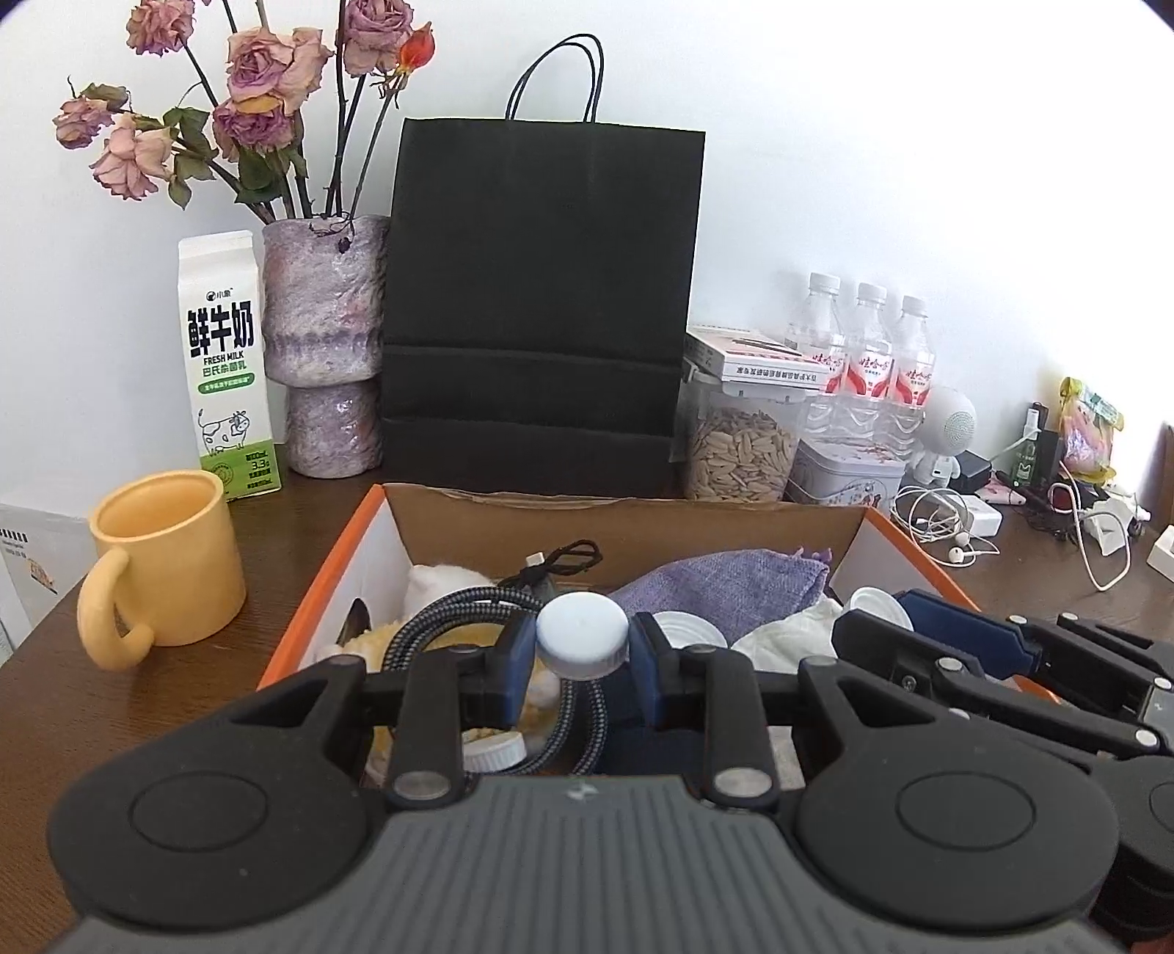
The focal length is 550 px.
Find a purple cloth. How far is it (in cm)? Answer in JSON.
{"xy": [739, 591], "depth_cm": 25.6}
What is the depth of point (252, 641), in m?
0.27
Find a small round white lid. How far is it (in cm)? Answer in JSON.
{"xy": [580, 627], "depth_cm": 14.0}
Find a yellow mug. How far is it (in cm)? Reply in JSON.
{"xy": [169, 561], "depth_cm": 23.3}
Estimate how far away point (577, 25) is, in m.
0.40
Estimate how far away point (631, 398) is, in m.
0.45
